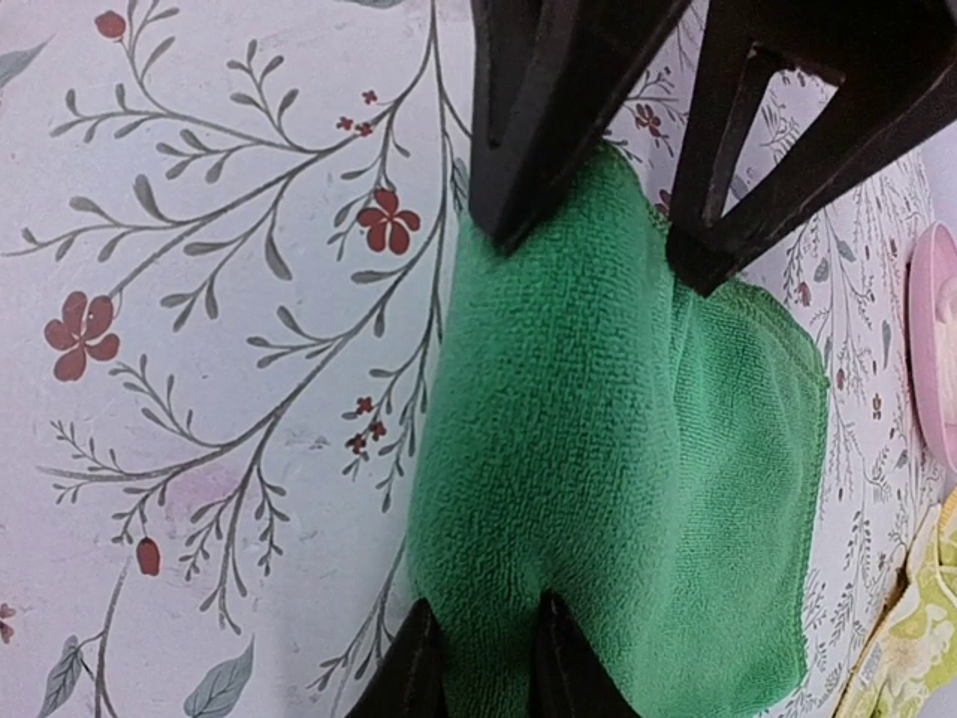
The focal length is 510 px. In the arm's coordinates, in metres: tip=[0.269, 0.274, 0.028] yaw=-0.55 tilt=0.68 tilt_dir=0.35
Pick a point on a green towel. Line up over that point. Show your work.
Green towel: at (622, 448)
Where the gripper would land: (487, 615)
Offset right in the image ~ 0.020 m
Offset up in the image ~ 0.034 m
Image right, in the arm's axes = (cos(yaw), sin(yaw)) = (cos(-0.55), sin(-0.55)) = (0.853, -0.523)
Image up, in the arm's axes = (-sin(yaw), cos(yaw)) = (0.523, 0.853)
Move = offset right * image right + offset up * image up = 0.020 * (0.853, -0.523) + 0.034 * (0.523, 0.853) = (0.035, 0.019) m
New position = tip + move = (0.269, 0.274) + (0.035, 0.019) = (0.304, 0.293) m
Length of the move = sqrt(0.035**2 + 0.019**2) = 0.040 m
Lined up already (within 0.02 m)? 0.040 >= 0.02, so no
